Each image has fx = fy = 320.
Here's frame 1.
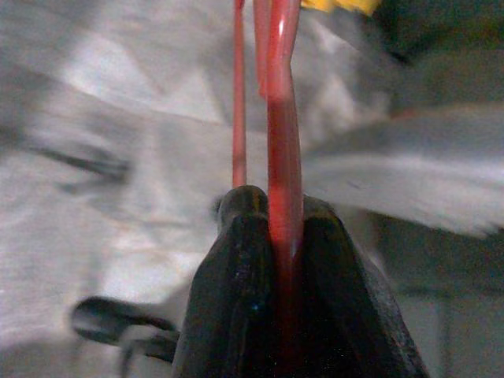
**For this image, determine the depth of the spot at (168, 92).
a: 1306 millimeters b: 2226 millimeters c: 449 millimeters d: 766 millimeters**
d: 766 millimeters

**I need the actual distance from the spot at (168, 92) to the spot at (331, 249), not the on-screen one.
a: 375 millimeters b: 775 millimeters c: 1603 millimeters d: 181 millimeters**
b: 775 millimeters

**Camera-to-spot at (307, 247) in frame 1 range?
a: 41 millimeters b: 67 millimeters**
b: 67 millimeters

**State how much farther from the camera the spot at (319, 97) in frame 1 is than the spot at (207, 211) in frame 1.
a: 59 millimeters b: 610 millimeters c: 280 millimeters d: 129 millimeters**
c: 280 millimeters

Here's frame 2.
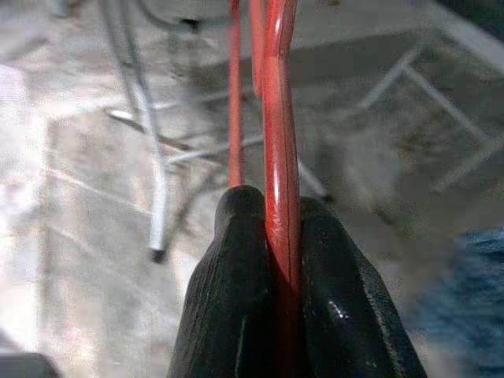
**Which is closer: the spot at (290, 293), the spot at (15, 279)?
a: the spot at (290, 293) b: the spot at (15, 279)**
a: the spot at (290, 293)

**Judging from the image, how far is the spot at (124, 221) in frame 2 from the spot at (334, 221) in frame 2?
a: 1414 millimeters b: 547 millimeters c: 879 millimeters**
c: 879 millimeters

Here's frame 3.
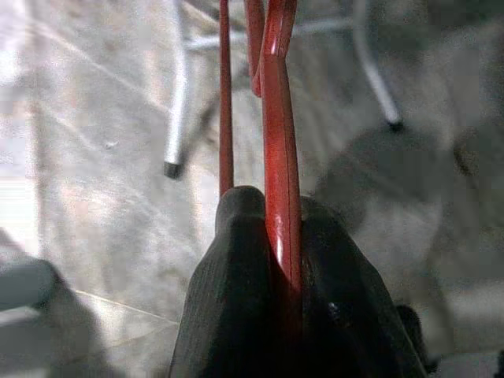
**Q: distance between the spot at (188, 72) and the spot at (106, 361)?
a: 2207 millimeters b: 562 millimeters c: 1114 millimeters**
b: 562 millimeters

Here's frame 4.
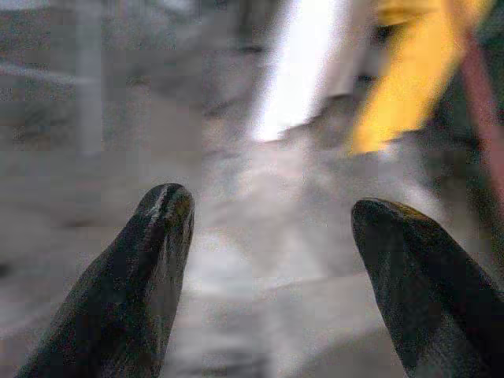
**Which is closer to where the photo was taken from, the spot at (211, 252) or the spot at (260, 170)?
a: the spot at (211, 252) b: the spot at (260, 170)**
a: the spot at (211, 252)

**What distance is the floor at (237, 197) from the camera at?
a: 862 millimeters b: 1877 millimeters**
a: 862 millimeters

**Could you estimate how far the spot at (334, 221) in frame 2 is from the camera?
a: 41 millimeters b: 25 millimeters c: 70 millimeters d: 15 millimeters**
c: 70 millimeters

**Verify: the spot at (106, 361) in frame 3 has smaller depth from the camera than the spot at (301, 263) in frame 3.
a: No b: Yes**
a: No

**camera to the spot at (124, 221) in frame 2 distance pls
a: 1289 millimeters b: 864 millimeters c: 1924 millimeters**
b: 864 millimeters

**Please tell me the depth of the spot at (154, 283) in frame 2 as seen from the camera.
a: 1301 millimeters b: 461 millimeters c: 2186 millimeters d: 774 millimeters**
d: 774 millimeters

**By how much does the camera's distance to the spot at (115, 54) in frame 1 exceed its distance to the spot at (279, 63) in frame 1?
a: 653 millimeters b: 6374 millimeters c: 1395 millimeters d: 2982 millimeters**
a: 653 millimeters

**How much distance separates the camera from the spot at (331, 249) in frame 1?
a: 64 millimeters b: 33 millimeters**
a: 64 millimeters

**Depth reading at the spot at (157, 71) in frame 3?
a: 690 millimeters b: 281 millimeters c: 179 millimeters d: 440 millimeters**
a: 690 millimeters

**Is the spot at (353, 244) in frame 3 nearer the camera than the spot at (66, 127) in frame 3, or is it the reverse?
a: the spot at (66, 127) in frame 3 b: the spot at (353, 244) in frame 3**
b: the spot at (353, 244) in frame 3

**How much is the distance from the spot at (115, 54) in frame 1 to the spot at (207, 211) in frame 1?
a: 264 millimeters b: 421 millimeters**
b: 421 millimeters

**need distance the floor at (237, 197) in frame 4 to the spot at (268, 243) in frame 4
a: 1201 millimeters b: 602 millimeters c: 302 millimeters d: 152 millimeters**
d: 152 millimeters

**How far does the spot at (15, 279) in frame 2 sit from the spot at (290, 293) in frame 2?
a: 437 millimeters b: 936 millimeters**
b: 936 millimeters

